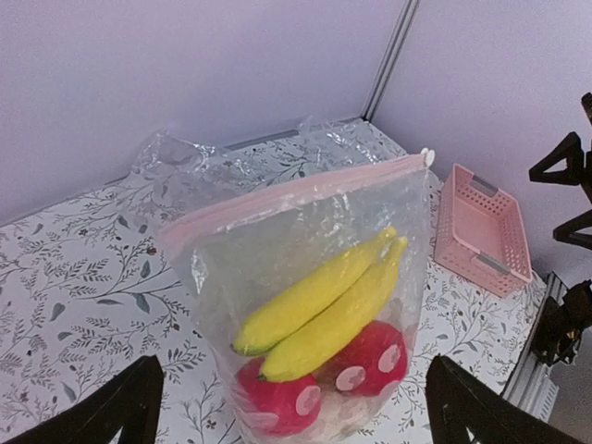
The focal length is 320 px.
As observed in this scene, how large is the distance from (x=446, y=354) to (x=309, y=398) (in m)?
0.33

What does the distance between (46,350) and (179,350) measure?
0.19m

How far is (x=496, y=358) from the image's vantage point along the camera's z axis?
44.7 cm

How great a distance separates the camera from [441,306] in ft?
1.65

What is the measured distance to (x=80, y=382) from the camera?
0.29m

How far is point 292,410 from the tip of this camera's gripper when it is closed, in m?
0.15

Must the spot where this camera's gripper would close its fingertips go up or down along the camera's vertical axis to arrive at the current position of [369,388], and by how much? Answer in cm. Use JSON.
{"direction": "down", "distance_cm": 10.2}

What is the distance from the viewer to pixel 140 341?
13.95 inches

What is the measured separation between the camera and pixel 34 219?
42.2 cm

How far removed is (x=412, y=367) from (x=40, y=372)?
20.49 inches

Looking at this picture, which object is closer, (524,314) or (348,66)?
(524,314)

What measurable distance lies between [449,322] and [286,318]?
1.277 ft

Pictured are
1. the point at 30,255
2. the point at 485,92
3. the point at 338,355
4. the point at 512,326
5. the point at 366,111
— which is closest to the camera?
the point at 338,355

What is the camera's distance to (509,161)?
676 mm

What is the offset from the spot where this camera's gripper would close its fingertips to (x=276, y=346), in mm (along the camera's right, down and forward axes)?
(-13, 44, 128)

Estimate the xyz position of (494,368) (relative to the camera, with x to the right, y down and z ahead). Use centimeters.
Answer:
(35.2, 26.4, 43.2)

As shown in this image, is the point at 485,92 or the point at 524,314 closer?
the point at 524,314

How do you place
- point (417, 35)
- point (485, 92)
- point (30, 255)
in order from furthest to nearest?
point (417, 35) > point (485, 92) > point (30, 255)

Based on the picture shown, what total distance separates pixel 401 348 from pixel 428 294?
0.29 metres

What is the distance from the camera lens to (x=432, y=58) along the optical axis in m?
0.73

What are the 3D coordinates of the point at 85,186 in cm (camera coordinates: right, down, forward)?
(-38.6, -5.9, 49.9)

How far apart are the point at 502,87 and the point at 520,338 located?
584mm

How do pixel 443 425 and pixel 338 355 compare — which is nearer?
pixel 443 425

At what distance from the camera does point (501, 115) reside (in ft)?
2.13

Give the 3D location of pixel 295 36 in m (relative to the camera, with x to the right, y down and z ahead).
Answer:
(0.005, -0.378, 0.583)

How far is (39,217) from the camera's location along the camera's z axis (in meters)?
0.43

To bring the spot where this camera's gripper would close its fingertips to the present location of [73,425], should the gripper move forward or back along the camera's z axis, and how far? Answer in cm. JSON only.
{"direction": "back", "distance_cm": 4.3}
